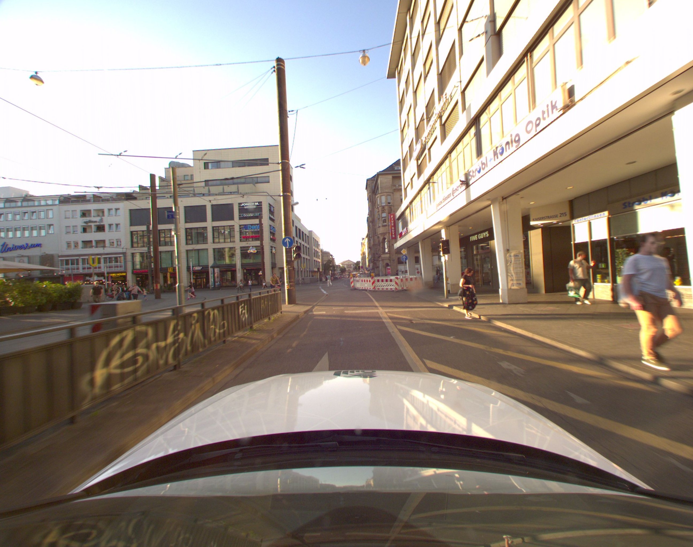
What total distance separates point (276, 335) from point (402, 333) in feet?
10.5

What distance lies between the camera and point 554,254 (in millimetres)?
12771

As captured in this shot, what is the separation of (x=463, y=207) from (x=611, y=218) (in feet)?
16.3

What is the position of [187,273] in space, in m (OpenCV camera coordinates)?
(-33.09, 0.26, 52.45)

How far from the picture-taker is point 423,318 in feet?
27.7

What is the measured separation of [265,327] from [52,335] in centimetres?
809

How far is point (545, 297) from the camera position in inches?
428

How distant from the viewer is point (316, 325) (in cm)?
770

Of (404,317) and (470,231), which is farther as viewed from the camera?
(470,231)

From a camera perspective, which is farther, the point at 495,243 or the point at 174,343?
the point at 495,243

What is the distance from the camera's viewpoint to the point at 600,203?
9773mm

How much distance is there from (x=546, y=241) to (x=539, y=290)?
2.42m

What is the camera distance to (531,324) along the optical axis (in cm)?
661

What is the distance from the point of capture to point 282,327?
7.31 m

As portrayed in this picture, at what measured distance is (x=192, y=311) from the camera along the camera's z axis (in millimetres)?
4371

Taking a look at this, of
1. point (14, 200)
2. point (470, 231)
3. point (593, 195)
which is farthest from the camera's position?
point (14, 200)

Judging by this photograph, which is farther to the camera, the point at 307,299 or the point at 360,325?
the point at 307,299

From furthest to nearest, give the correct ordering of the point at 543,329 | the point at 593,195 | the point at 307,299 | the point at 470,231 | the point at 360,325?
the point at 470,231 > the point at 307,299 > the point at 593,195 > the point at 360,325 > the point at 543,329

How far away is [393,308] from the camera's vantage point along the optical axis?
11.0 metres

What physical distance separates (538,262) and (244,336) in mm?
14103

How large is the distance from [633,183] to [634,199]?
552mm

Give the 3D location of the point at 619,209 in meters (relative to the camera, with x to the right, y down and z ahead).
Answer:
(9.28, -2.14, 8.97)

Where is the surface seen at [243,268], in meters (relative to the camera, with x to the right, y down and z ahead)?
(-22.37, -0.67, 53.77)
